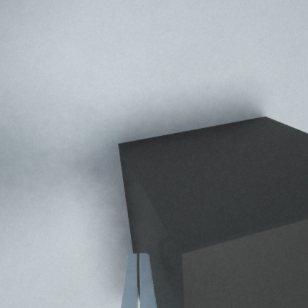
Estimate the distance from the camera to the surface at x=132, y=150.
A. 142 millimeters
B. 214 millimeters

A. 142 millimeters

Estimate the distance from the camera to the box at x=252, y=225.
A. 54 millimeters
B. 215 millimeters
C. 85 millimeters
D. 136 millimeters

C. 85 millimeters

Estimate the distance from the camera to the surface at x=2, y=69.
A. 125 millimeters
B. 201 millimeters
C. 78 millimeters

A. 125 millimeters

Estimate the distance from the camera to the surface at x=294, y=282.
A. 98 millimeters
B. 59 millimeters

A. 98 millimeters

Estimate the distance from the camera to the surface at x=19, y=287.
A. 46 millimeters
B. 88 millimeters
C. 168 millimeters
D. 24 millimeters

C. 168 millimeters

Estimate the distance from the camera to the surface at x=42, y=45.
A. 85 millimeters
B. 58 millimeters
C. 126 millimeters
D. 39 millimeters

C. 126 millimeters

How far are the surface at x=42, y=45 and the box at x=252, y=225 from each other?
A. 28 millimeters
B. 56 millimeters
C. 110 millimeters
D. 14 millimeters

C. 110 millimeters

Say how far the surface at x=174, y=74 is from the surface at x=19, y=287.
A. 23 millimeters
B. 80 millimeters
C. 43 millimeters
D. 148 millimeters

D. 148 millimeters

